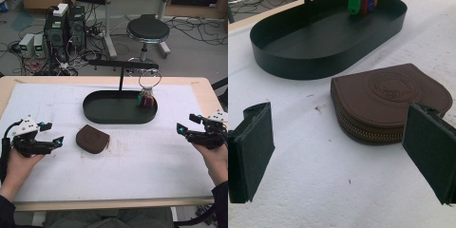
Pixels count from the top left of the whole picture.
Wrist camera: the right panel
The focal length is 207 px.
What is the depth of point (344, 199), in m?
0.151
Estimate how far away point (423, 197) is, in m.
0.152
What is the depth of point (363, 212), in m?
0.144
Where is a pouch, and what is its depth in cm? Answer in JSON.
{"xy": [391, 101], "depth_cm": 18.5}
